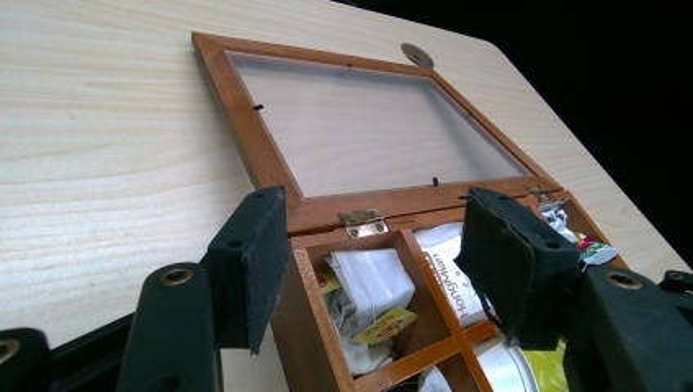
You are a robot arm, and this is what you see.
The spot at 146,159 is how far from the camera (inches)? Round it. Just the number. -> 8
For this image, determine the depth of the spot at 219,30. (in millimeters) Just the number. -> 300
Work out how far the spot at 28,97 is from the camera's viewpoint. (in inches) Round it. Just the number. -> 8
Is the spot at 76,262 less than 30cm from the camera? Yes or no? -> Yes.
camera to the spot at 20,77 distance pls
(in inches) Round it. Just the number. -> 8
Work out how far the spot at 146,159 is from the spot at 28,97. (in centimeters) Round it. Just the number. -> 7
